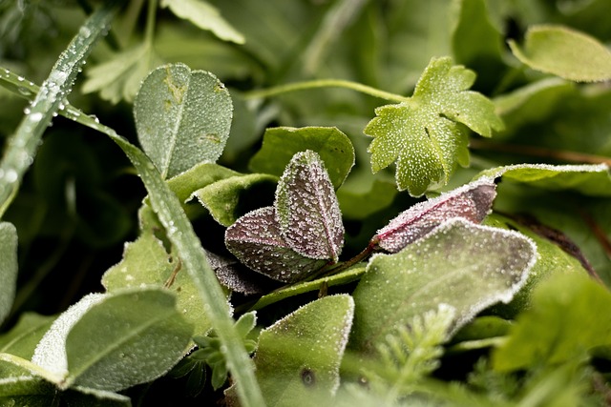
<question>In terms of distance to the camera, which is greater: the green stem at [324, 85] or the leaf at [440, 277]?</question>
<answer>The green stem</answer>
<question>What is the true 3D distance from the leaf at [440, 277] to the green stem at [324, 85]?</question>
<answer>4.7 centimeters</answer>
